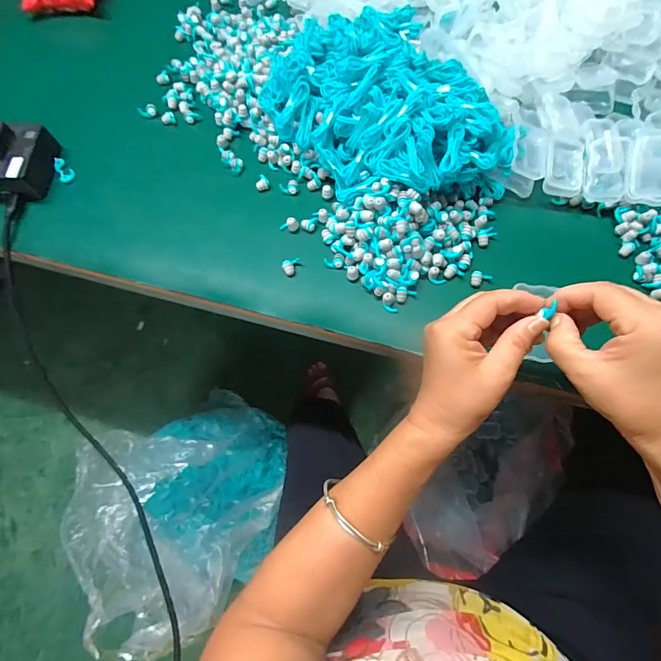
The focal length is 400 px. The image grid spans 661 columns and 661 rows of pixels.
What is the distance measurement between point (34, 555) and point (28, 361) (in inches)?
22.10

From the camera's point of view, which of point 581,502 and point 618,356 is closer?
point 618,356

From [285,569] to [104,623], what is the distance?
0.55 meters

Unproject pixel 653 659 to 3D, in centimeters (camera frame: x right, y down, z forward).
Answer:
(33.6, 34.2, 37.9)

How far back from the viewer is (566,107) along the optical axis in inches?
16.13

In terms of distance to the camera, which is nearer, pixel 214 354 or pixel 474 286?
pixel 474 286

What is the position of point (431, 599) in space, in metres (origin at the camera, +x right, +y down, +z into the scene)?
(0.095, 0.251, 0.357)

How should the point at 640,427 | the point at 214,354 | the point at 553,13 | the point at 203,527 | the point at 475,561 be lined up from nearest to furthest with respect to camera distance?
the point at 640,427 → the point at 553,13 → the point at 475,561 → the point at 203,527 → the point at 214,354

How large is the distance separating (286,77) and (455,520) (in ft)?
2.56

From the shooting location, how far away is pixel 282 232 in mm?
430

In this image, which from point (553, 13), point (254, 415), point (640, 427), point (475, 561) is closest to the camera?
point (640, 427)

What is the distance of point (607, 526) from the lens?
0.46m

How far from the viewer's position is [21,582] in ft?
3.51

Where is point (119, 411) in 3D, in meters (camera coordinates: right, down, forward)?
(-0.627, 0.247, 1.246)

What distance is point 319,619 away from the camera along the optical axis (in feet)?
0.89

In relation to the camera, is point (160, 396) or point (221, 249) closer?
point (221, 249)

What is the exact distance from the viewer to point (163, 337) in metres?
1.23

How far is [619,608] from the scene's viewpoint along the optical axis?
0.42m

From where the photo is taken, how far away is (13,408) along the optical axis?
4.084 feet

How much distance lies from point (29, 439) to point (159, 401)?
368mm

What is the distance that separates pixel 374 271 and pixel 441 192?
0.370 ft

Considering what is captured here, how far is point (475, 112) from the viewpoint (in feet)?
1.22

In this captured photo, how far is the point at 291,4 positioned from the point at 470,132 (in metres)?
0.33
